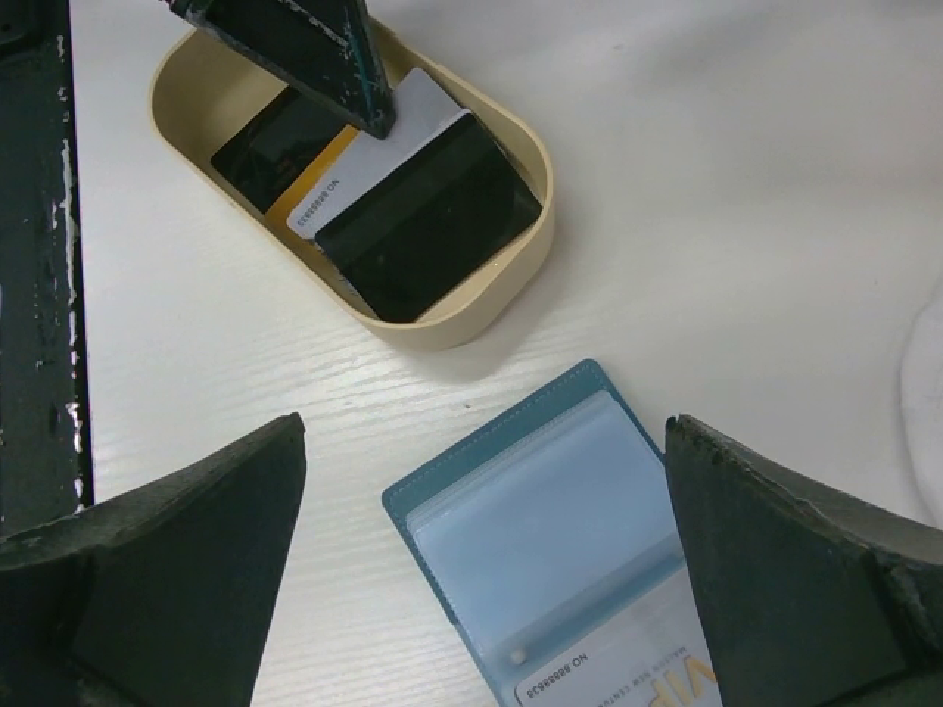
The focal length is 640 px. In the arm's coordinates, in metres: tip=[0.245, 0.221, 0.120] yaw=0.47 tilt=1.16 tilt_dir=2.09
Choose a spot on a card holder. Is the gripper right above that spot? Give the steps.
Card holder: at (532, 516)
Where the gripper would land: (515, 470)
Error right in the image ≈ 0.007 m
Error up in the image ≈ -0.018 m
Image right, in the arm's axes = (cos(yaw), sin(yaw)) = (cos(0.47), sin(0.47)) = (0.892, 0.453)
Image up, in the arm's axes = (-sin(yaw), cos(yaw)) = (-0.453, 0.892)
Move = error right × image right + error up × image up = 0.007 × (0.892, 0.453) + (-0.018) × (-0.453, 0.892) = (0.014, -0.013) m
Target = tip + move = (0.245, 0.221) + (0.014, -0.013) = (0.259, 0.208) m
Distance to move = √(0.014² + (-0.013)²) = 0.019 m
Lined up (within 0.02 m)? 0.019 < 0.02, so yes
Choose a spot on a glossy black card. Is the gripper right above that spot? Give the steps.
Glossy black card: at (451, 206)
Where the gripper would land: (515, 470)
Error right in the image ≈ -0.027 m
Error up in the image ≈ 0.116 m
Image right, in the arm's axes = (cos(yaw), sin(yaw)) = (cos(0.47), sin(0.47)) = (0.892, 0.453)
Image up, in the arm's axes = (-sin(yaw), cos(yaw)) = (-0.453, 0.892)
Move = error right × image right + error up × image up = -0.027 × (0.892, 0.453) + 0.116 × (-0.453, 0.892) = (-0.077, 0.091) m
Target = tip + move = (0.245, 0.221) + (-0.077, 0.091) = (0.168, 0.312) m
Distance to move = √((-0.077)² + 0.091²) = 0.119 m
Lined up (within 0.02 m)? 0.119 ≥ 0.02, so no
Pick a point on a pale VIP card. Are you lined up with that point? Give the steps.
Pale VIP card: at (429, 111)
Where the gripper would land: (515, 470)
Error right in the image ≈ -0.033 m
Error up in the image ≈ 0.151 m
Image right, in the arm's axes = (cos(yaw), sin(yaw)) = (cos(0.47), sin(0.47)) = (0.892, 0.453)
Image up, in the arm's axes = (-sin(yaw), cos(yaw)) = (-0.453, 0.892)
Move = error right × image right + error up × image up = -0.033 × (0.892, 0.453) + 0.151 × (-0.453, 0.892) = (-0.098, 0.120) m
Target = tip + move = (0.245, 0.221) + (-0.098, 0.120) = (0.147, 0.341) m
Distance to move = √((-0.098)² + 0.120²) = 0.155 m
Lined up (within 0.02 m)? 0.155 ≥ 0.02, so no
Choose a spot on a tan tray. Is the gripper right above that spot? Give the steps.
Tan tray: at (212, 89)
Where the gripper would land: (515, 470)
Error right in the image ≈ -0.144 m
Error up in the image ≈ 0.183 m
Image right, in the arm's axes = (cos(yaw), sin(yaw)) = (cos(0.47), sin(0.47)) = (0.892, 0.453)
Image up, in the arm's axes = (-sin(yaw), cos(yaw)) = (-0.453, 0.892)
Move = error right × image right + error up × image up = -0.144 × (0.892, 0.453) + 0.183 × (-0.453, 0.892) = (-0.211, 0.098) m
Target = tip + move = (0.245, 0.221) + (-0.211, 0.098) = (0.034, 0.319) m
Distance to move = √((-0.211)² + 0.098²) = 0.233 m
Lined up (within 0.02 m)? 0.233 ≥ 0.02, so no
